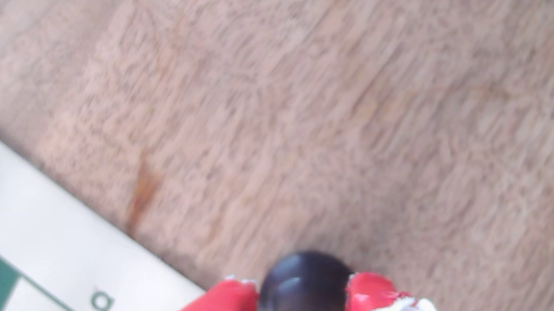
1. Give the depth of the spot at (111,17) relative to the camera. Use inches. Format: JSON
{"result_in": 5.3}
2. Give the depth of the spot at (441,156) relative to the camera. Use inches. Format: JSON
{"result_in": 5.4}
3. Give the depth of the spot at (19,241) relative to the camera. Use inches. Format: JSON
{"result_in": 5.4}
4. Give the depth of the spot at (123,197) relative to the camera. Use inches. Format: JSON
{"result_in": 5.4}
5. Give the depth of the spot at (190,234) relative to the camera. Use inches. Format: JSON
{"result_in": 5.4}
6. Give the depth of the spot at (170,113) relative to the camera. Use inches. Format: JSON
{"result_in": 5.4}
